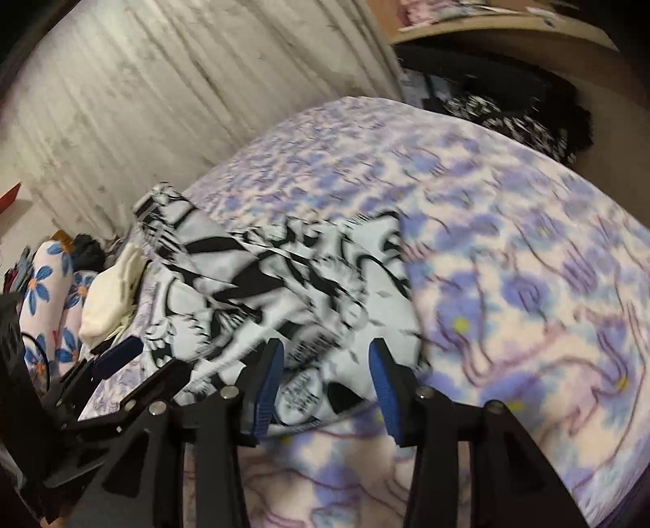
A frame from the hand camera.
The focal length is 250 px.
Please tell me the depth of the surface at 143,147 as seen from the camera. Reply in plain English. Looking through the camera, the surface at 143,147 is about 992 mm away.
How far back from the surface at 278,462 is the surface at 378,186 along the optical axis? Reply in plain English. The depth of the surface at 378,186 minus the depth of the surface at 278,462 comes out to 196 mm.
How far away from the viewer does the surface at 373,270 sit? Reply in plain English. Judging by eye, the surface at 373,270 is 207 mm from the camera.
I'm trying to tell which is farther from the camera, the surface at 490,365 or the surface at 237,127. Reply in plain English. Measured from the camera, the farther of the surface at 490,365 and the surface at 237,127 is the surface at 237,127.
